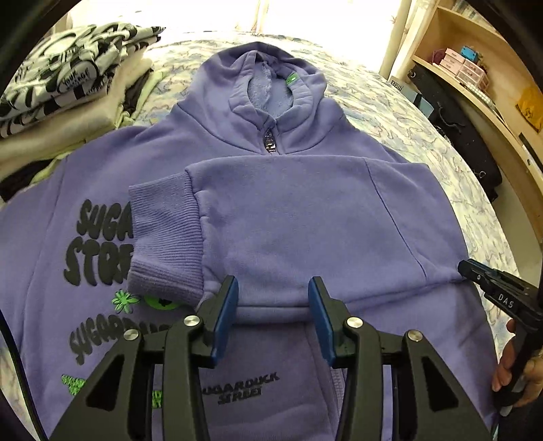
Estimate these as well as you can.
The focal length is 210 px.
Tell me whether the point at (x=306, y=195) is closer to the camera than the point at (x=223, y=308). -> No
What's the as-the-crow-flies distance from the point at (x=216, y=112) to the point at (x=366, y=294) (centimetres)? -> 23.5
How distant is the point at (x=367, y=177) from the point at (x=259, y=156) (centimetres)? -> 10.8
What distance separates the point at (x=223, y=308) from the point at (x=306, y=195) (centimetres)? -> 10.8
I'd like to know how much farther the point at (x=367, y=177) is than the point at (x=366, y=294) from where the camera is. (Unit: centimetres) -> 5.8
How far from the camera would you say the point at (x=216, y=112) is (centimetres)? -> 20.7
What depth would a depth sensor at the camera report for the point at (x=385, y=249) (centimetres)? -> 15.4
Estimate the distance from the camera to the point at (x=259, y=156). (Unit: centimetres) -> 16.7
